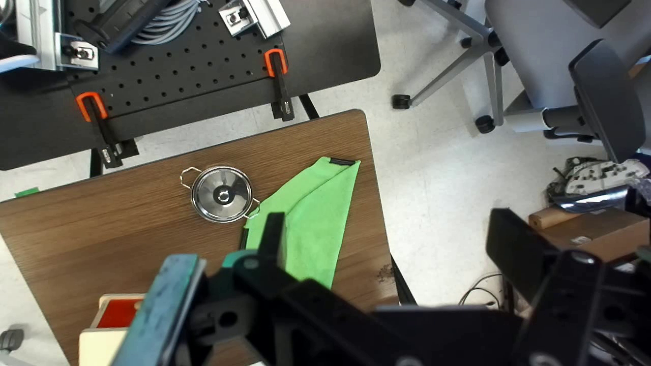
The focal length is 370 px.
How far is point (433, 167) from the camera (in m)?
1.485
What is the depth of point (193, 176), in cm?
63.9
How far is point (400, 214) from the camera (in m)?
1.499
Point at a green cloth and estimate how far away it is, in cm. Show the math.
Location: (313, 197)
Edge pixels: (260, 204), (344, 224)
Apparent size = √((344 - 260)² + (224 - 204)²) = 86 px
Actual size ≈ 16.2 cm
Depth = focal length × actual size / apparent size = 370 × 16.2 / 86 = 69.7 cm
